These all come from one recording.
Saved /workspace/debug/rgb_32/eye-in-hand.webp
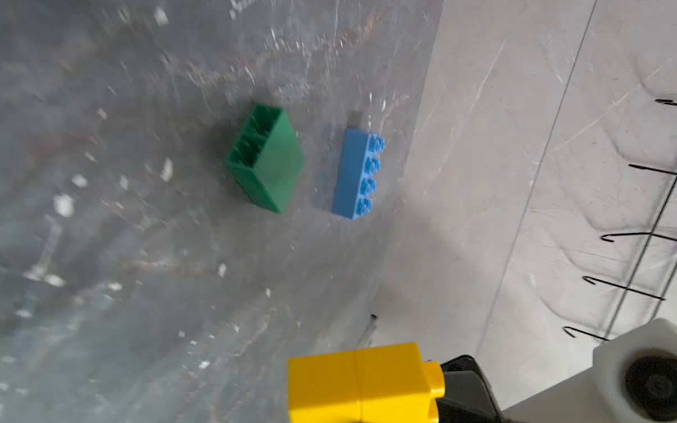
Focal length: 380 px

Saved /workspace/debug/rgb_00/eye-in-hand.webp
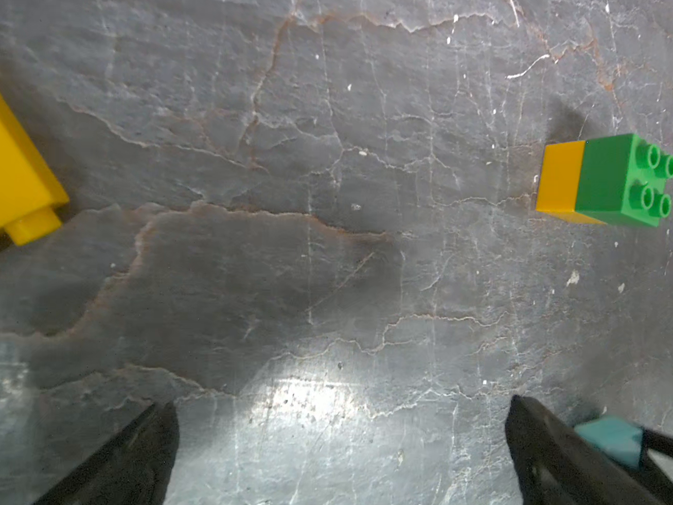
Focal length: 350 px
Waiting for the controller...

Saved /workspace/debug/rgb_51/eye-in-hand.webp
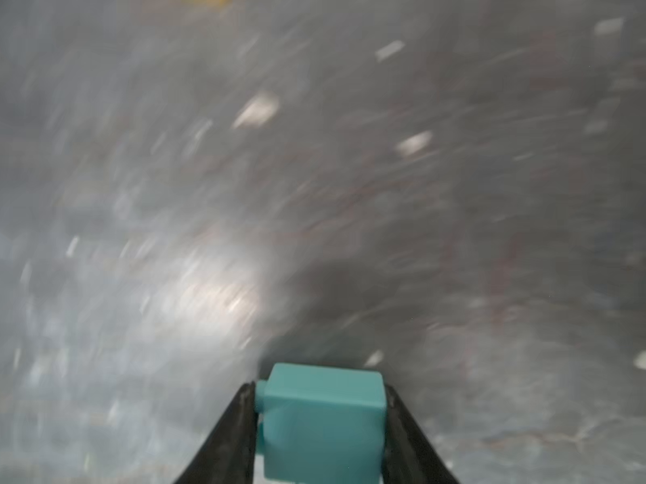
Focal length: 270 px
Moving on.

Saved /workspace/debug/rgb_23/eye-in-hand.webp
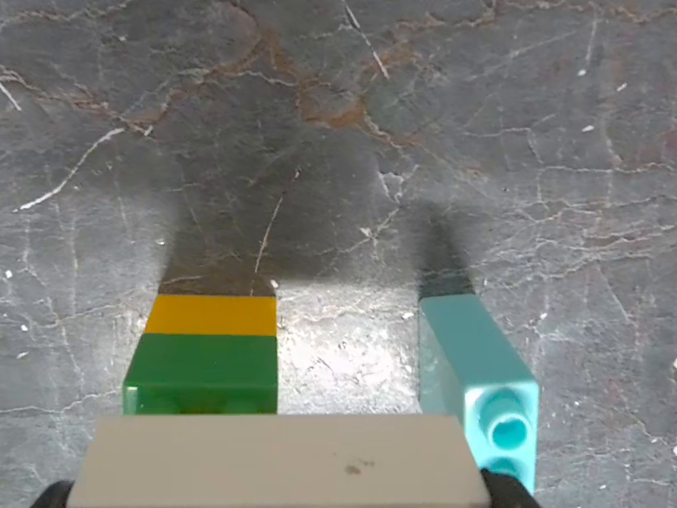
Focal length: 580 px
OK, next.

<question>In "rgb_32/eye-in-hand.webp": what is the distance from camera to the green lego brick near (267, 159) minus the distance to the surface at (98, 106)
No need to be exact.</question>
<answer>Approx. 0.06 metres.</answer>
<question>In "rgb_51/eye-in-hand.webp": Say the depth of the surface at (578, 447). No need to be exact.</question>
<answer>Approx. 0.10 metres.</answer>
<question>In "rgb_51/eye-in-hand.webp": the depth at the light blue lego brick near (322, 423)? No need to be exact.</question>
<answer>Approx. 0.08 metres.</answer>
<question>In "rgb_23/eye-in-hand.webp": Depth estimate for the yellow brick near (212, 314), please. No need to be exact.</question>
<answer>Approx. 0.14 metres.</answer>
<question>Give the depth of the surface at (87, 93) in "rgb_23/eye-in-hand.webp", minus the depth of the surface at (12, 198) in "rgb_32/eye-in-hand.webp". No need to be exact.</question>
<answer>0.04 metres.</answer>
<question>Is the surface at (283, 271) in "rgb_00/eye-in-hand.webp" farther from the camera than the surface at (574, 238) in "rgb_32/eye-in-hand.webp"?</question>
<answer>No.</answer>
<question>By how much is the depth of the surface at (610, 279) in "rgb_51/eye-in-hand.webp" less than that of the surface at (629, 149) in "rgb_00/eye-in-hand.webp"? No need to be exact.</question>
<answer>0.04 metres.</answer>
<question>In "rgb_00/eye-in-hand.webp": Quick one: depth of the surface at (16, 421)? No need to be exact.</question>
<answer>Approx. 0.09 metres.</answer>
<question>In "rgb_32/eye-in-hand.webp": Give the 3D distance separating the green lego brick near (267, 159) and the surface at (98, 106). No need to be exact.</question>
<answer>Approx. 0.07 metres.</answer>
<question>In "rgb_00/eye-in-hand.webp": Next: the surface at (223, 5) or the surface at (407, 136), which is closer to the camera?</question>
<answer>The surface at (223, 5).</answer>
